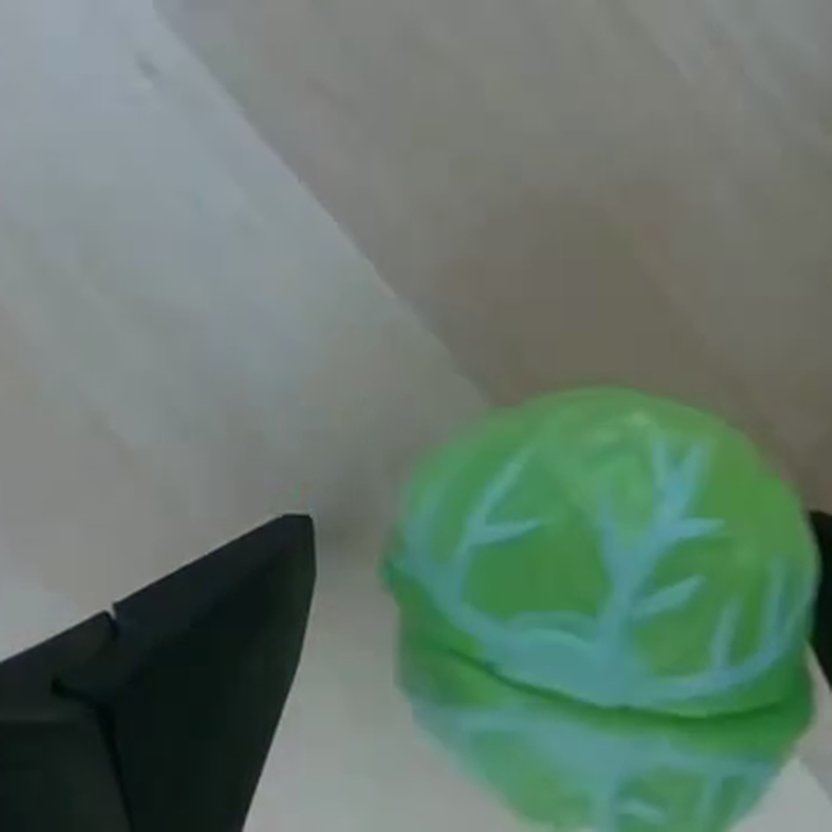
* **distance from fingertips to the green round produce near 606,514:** 3.8 cm
